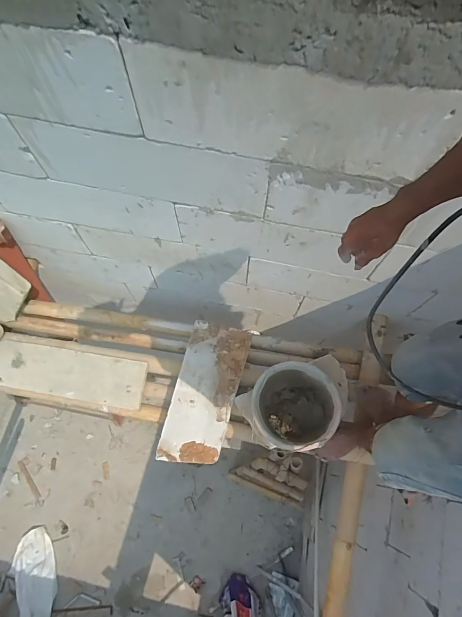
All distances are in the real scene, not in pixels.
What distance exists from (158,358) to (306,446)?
2.137 ft

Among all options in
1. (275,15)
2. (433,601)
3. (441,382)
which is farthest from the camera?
(433,601)

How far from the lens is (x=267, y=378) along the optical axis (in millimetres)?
1023

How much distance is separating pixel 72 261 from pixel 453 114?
1.383 m

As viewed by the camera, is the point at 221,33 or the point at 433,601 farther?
the point at 433,601

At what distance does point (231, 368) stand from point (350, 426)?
45.1 cm

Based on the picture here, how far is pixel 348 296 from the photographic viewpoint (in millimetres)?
1330

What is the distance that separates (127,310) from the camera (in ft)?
6.539

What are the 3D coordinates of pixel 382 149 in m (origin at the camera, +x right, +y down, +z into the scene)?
(0.292, -0.296, 0.748)

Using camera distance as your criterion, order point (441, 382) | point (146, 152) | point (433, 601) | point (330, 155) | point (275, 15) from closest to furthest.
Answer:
point (275, 15)
point (441, 382)
point (330, 155)
point (146, 152)
point (433, 601)

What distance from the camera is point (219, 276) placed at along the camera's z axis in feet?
4.569

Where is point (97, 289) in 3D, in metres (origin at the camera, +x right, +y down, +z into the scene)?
(-0.674, -0.072, 1.813)

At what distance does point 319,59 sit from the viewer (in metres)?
0.622

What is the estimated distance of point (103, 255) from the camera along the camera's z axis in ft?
4.788

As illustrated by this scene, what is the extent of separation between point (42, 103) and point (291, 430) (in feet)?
3.368

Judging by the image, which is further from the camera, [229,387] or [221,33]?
[229,387]

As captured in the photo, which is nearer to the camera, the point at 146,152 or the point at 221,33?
the point at 221,33

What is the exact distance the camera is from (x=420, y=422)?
2.176ft

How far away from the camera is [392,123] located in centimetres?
69.8

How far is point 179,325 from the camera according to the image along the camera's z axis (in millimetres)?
1482

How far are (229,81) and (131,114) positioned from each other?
9.01 inches

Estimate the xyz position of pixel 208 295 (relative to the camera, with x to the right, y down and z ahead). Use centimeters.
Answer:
(-10.1, -3.5, 156.9)

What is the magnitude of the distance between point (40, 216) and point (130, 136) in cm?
61.1
